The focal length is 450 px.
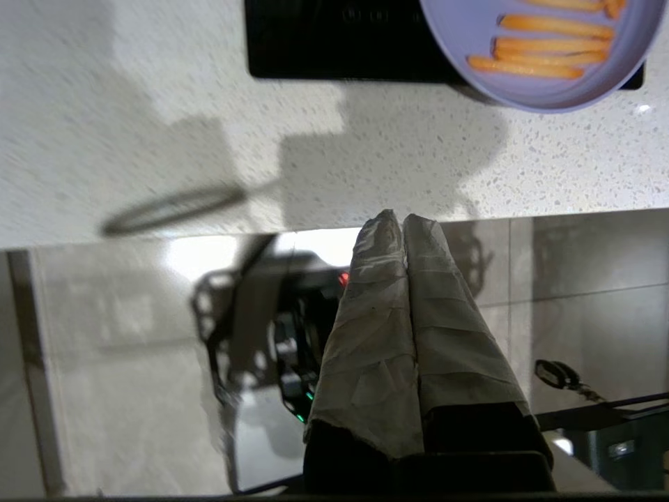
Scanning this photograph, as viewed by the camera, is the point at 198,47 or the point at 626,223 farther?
the point at 626,223

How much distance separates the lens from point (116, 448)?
3.817 feet

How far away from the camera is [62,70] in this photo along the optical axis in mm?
291

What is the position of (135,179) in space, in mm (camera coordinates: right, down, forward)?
(-131, -47, 306)

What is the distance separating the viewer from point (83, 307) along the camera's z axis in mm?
1077

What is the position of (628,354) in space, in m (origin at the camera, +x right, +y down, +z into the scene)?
(0.945, 0.333, 1.393)

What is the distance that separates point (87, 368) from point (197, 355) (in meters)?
0.262

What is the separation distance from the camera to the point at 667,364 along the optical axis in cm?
142.7

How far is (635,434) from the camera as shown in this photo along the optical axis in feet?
1.522

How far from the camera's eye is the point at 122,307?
1095 mm

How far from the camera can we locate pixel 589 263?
1.322 meters

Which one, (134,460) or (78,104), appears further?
(134,460)

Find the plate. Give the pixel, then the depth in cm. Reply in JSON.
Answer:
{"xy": [543, 62], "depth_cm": 33.0}

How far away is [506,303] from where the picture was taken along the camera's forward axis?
1.279m

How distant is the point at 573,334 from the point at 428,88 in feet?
4.167

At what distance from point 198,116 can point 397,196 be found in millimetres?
150

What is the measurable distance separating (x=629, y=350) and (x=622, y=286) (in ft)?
0.710

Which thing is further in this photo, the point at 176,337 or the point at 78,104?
the point at 176,337
